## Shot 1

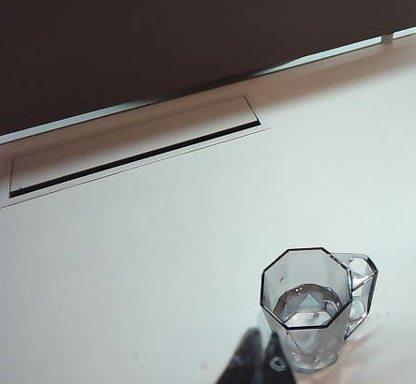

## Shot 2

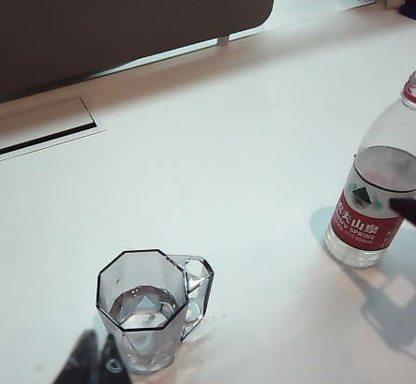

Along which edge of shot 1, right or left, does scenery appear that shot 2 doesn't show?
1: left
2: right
1
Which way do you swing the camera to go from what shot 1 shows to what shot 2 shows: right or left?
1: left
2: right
2
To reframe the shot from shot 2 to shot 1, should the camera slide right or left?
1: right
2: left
2
